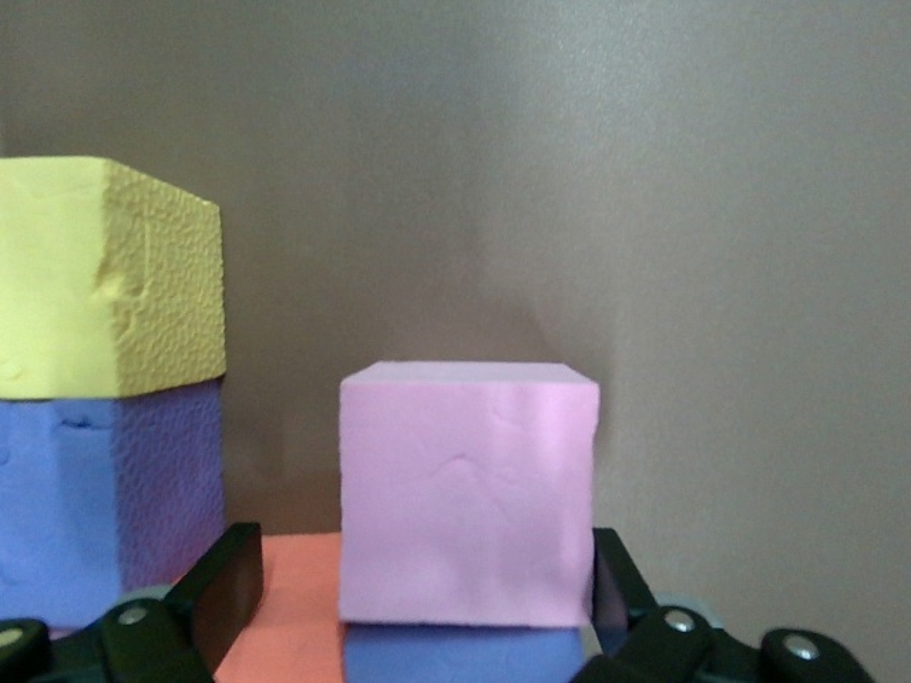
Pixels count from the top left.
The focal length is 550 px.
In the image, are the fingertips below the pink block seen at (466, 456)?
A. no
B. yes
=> B
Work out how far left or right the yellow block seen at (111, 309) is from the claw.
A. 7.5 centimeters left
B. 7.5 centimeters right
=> A
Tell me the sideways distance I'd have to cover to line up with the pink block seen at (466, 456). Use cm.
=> 1.2 centimeters right
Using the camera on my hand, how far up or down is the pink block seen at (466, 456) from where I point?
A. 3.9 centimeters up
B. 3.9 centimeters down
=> A
